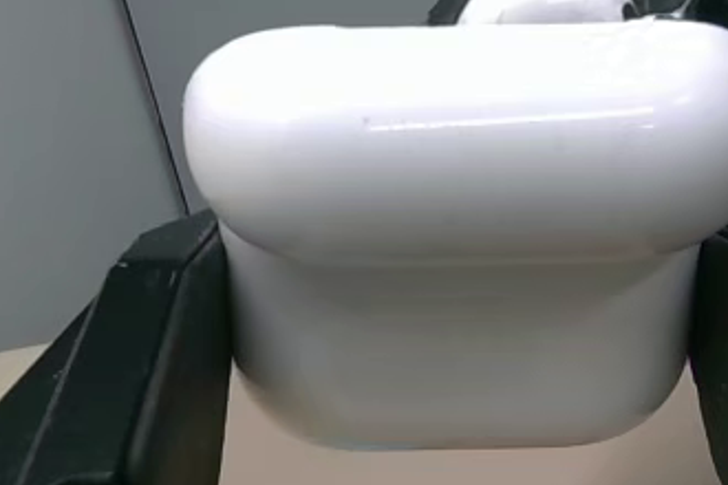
### How wide should I open the fingers to get around the white case? No need to be exact.
46 mm

